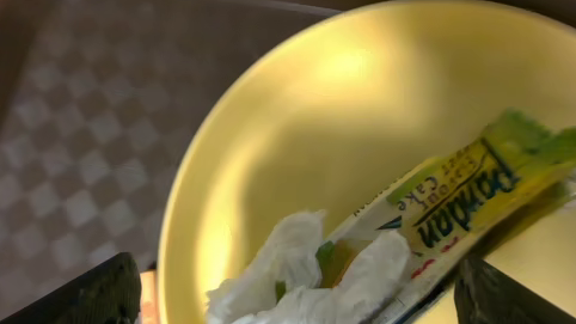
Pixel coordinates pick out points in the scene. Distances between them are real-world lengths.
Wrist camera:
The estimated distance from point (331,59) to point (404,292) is 8.5 cm.
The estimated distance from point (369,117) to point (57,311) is 11.8 cm.
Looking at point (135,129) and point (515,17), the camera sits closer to point (515,17).
